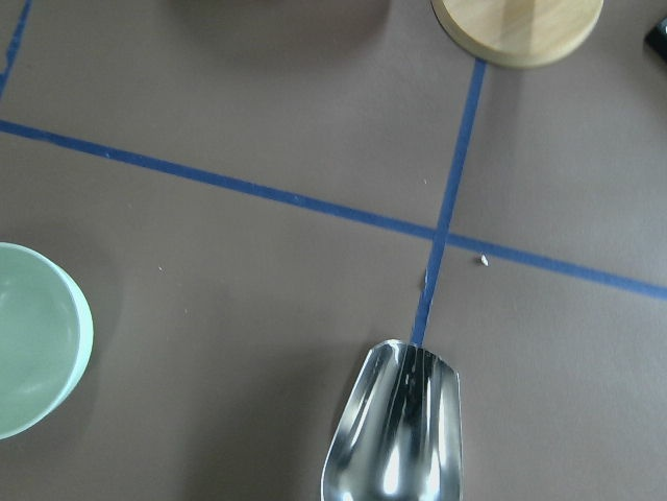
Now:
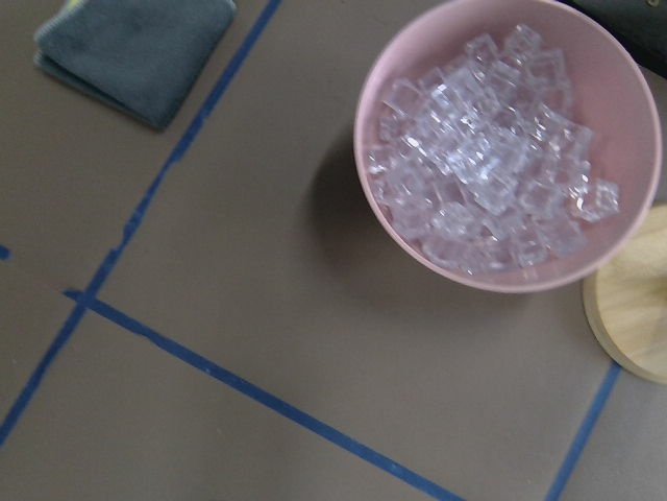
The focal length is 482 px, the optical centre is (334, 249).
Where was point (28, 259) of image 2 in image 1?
out of view
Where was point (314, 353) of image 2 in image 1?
[200, 117]
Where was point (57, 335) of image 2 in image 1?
out of view
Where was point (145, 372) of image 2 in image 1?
[51, 169]
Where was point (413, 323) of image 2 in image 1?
[285, 70]
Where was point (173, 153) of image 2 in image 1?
out of view
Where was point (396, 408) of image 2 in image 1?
[286, 147]
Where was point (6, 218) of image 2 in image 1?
out of view
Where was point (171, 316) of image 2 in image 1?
[64, 117]
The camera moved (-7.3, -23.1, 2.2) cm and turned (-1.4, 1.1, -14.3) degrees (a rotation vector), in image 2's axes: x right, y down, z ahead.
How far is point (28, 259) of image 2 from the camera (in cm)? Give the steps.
Same point in image 1: out of view, so can't triangulate
Estimated depth ≈ 38.2 cm
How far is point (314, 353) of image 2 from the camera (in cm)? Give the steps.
Same point in image 1: (200, 117)
Lens distortion: small
With the camera's turn undone = (200, 117) rotated by (1.4, -1.1, 14.3) degrees = (228, 73)
Parallax in y = 73 - 353 = -280 px
Pixels from centre = 73 - 249 = -176 px
Depth = (focal length × move down - pixels from centre × move ahead) / parallax = (482 × (-23.1) - (-176) × 2.2) / (-280) = (-11134.2 - (-387.2)) / (-280) = -10747 / (-280) = 38.4 cm
